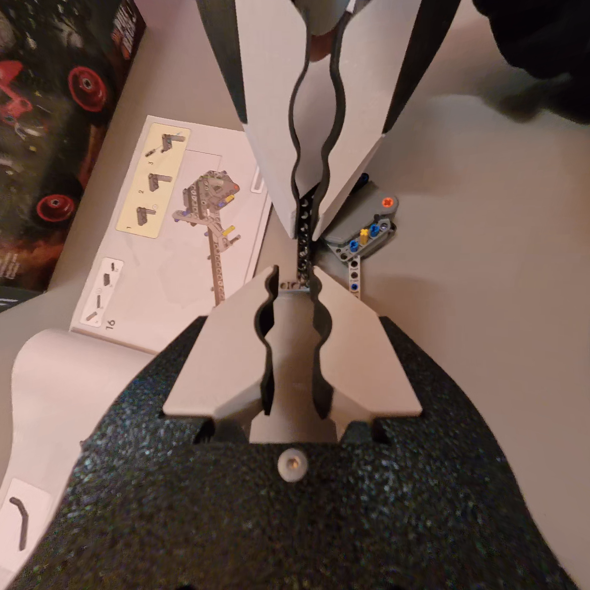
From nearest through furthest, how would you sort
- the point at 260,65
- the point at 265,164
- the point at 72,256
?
the point at 260,65 → the point at 265,164 → the point at 72,256

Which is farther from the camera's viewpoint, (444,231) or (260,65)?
(444,231)

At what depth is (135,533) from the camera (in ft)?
0.135

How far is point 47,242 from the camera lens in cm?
19.1

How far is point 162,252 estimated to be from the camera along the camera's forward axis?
7.83 inches

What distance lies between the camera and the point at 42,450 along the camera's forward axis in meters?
0.171

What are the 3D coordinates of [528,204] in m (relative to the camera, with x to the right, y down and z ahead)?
(0.184, -0.071, 0.195)

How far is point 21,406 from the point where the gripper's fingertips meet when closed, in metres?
0.202

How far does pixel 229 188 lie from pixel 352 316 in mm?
164

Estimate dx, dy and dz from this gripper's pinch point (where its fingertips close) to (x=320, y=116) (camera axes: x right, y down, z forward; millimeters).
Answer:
(22, -139, 60)

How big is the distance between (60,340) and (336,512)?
211 millimetres

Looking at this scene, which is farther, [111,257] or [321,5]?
[111,257]

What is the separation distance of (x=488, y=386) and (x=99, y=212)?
0.331m

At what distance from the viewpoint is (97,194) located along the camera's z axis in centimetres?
21.0

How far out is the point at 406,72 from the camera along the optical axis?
3.83 inches

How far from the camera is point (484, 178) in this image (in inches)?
7.85

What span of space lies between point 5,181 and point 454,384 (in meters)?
0.265

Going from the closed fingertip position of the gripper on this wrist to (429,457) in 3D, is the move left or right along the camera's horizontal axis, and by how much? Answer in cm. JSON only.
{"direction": "right", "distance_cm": 3.0}

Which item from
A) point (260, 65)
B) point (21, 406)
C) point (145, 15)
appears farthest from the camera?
point (145, 15)

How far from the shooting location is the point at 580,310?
181 millimetres

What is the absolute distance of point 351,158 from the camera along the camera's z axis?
0.385 ft

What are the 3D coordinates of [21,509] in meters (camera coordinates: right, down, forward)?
(-0.192, 0.151, 0.174)

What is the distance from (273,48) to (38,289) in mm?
233

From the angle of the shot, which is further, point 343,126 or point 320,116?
point 320,116

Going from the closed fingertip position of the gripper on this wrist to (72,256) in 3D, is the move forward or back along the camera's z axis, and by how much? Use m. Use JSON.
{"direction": "forward", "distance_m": 0.050}

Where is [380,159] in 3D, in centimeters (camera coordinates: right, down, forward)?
(7.1, -11.3, 20.5)

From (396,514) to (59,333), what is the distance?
228 millimetres
